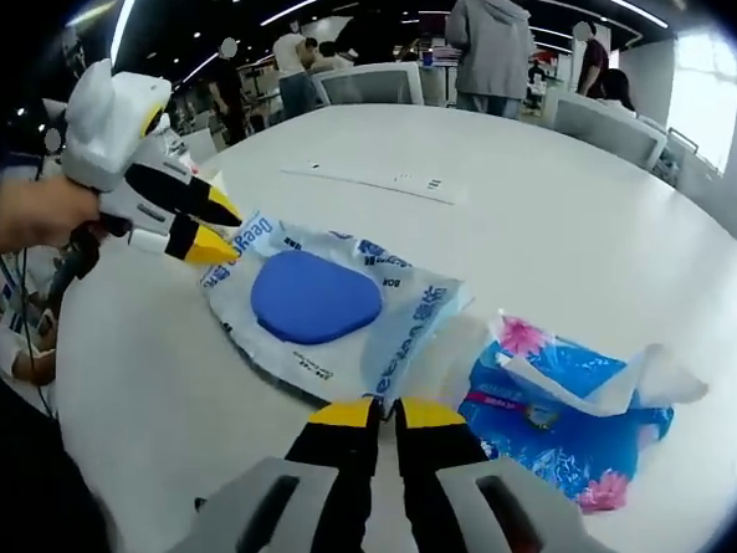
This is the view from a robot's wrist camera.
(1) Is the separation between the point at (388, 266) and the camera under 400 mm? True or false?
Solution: True
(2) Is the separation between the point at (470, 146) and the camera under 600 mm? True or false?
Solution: True
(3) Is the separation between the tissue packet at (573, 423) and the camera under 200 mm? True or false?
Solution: True
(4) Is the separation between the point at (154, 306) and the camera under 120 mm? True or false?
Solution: False
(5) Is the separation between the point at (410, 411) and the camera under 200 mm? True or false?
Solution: True
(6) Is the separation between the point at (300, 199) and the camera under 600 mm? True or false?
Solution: True
